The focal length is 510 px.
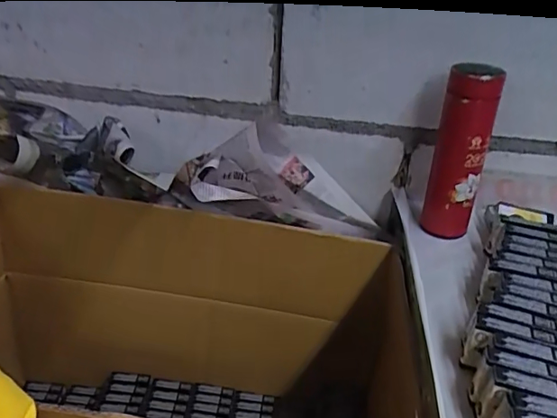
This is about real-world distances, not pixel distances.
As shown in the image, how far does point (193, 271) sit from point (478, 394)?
446 millimetres

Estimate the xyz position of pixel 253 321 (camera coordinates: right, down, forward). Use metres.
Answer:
(-0.040, 0.181, 0.816)

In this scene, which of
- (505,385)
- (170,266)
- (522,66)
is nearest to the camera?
(505,385)

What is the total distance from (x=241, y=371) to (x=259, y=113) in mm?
440

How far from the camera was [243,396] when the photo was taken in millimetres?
893

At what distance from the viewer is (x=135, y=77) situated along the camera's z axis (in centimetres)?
74.6

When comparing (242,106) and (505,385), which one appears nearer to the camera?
(505,385)

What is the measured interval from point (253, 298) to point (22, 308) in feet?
1.24

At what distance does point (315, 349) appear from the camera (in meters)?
0.84

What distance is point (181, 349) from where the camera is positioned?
0.86 metres

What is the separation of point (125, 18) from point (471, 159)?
0.48 metres

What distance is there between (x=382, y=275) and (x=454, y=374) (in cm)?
26.5

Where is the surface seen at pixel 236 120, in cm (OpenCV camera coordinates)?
(-6.1, -13.0, 74.1)

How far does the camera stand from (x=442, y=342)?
0.53 metres

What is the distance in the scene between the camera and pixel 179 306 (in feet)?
2.65

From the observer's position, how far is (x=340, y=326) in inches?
31.68

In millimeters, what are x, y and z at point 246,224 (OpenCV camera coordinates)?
(-45, 22, 705)

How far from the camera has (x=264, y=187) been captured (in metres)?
0.73

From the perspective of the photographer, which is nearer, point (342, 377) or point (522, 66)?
point (522, 66)

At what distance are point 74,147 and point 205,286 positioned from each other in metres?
0.29

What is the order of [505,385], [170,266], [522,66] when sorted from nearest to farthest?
[505,385] < [522,66] < [170,266]

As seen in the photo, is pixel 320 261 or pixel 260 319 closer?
pixel 320 261

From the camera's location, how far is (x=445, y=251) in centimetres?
68.4
